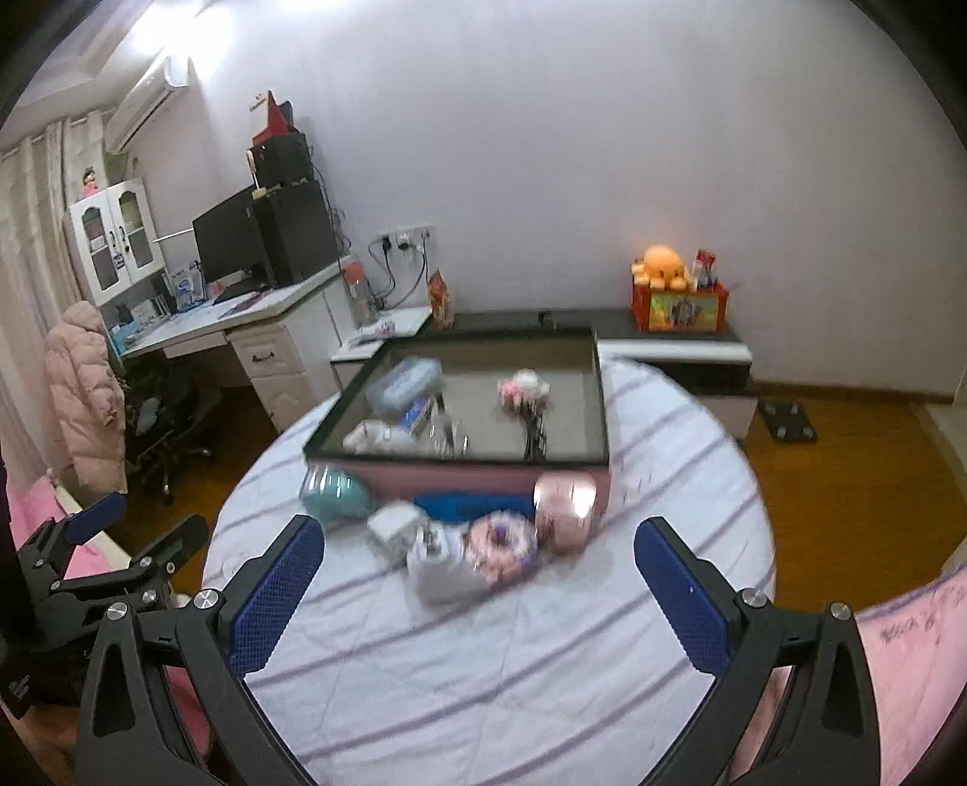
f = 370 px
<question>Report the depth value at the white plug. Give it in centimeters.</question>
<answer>28.3 cm</answer>
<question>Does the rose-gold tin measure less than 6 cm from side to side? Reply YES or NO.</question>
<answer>YES</answer>
